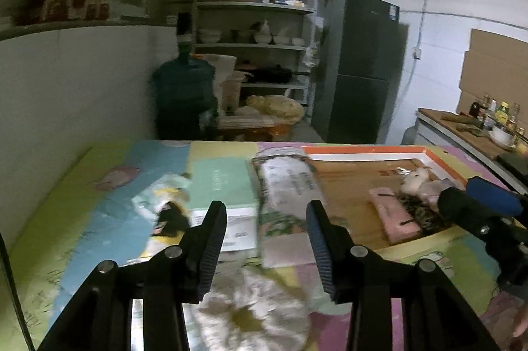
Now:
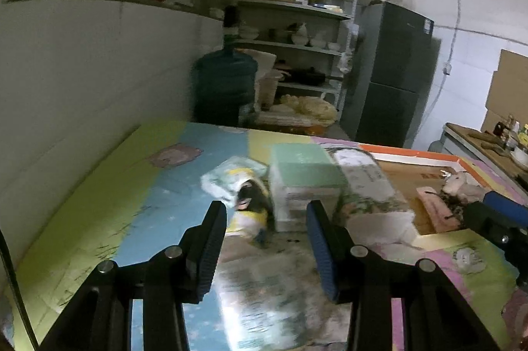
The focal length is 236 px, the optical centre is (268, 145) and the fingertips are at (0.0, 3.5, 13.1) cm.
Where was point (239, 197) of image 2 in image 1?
[158, 221]
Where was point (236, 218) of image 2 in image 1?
[149, 243]
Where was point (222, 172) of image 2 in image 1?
[151, 193]
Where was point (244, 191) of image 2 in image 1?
[163, 214]
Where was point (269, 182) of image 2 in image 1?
[190, 203]
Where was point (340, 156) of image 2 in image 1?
[268, 166]
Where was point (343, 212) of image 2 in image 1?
[261, 233]
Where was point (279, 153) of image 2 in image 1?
[198, 172]
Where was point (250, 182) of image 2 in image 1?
[170, 204]
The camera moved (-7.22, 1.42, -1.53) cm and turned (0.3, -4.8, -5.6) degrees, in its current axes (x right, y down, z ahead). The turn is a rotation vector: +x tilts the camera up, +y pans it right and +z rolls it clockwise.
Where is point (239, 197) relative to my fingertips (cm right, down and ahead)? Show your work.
Match in image 1: (158, 221)
Lens distortion: too large to triangulate
Estimated depth: about 23.6 cm
Right of the camera = (x - centre x) * depth / focal length = (239 - 268) * 23.6 / 236 = -2.9 cm
Down from the camera = (y - centre y) * depth / focal length = (197 - 145) * 23.6 / 236 = 5.2 cm
Offset = (right, down, depth) - fingertips = (-2.9, 5.2, 23.6) - (0.0, 3.5, 13.1) = (-2.9, 1.7, 10.5) cm
Between the fingers? no
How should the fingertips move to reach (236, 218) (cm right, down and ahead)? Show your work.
Match in image 1: (149, 243)
Lens distortion: too large to triangulate
Estimated depth: about 20.8 cm
Right of the camera: about -2.9 cm
Down from the camera: about 6.6 cm
Offset = (right, down, depth) - fingertips = (-2.9, 6.6, 20.8) - (0.0, 3.5, 13.1) = (-2.9, 3.1, 7.7) cm
Between the fingers? no
